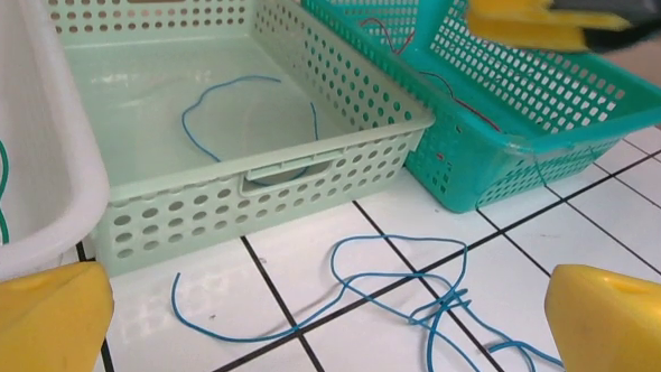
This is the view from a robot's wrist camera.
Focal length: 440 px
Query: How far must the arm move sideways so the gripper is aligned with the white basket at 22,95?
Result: Close to 21.7 centimetres to the left.
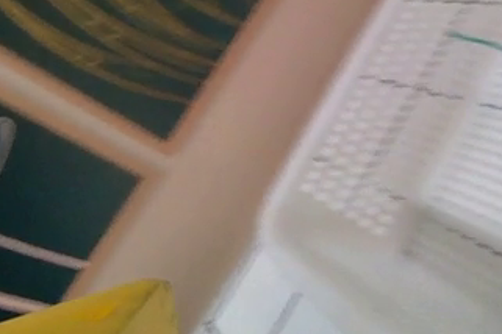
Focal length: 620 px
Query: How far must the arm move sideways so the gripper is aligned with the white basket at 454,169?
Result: Close to 8.8 centimetres to the right.
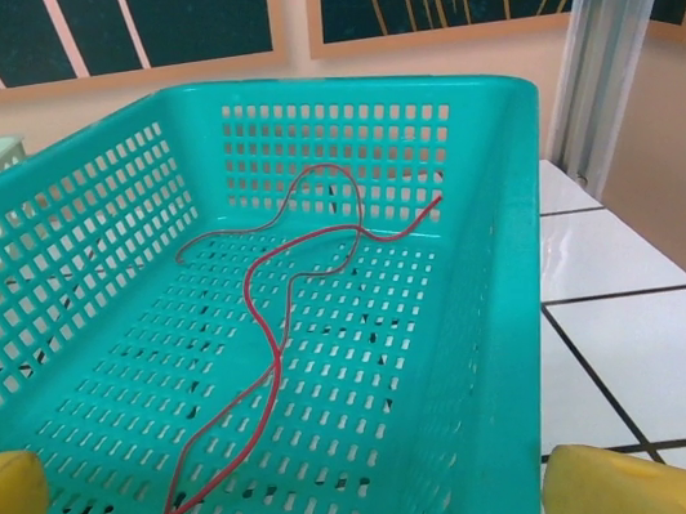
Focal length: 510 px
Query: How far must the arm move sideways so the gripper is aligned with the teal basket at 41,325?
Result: Close to 13.5 centimetres to the left.
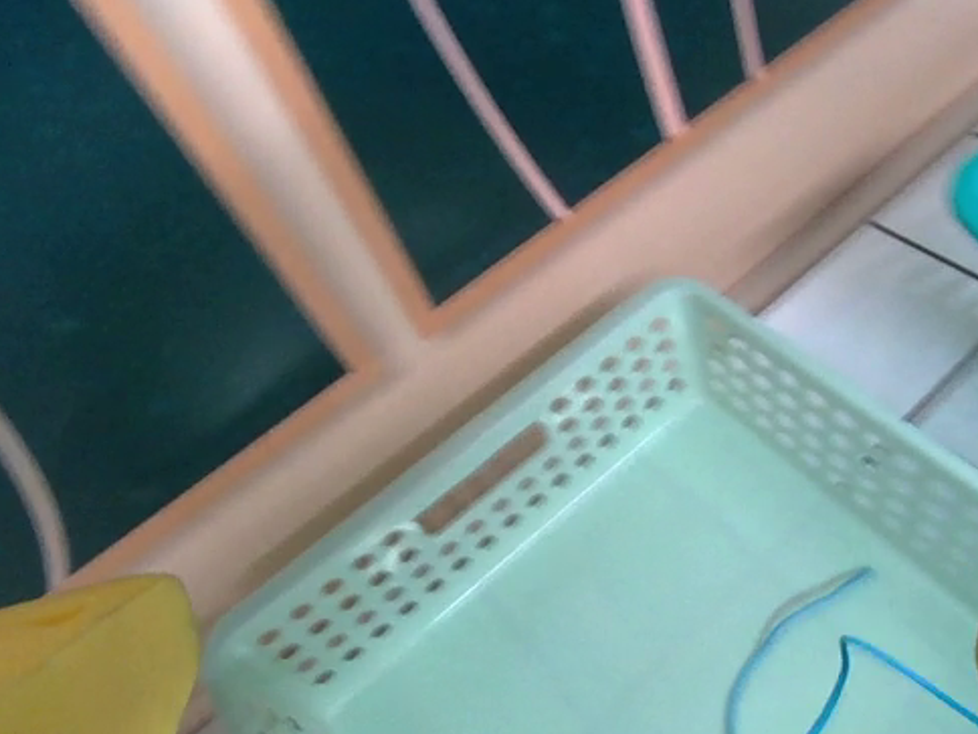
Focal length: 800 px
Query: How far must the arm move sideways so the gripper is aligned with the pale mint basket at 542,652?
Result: Close to 1.7 centimetres to the left.
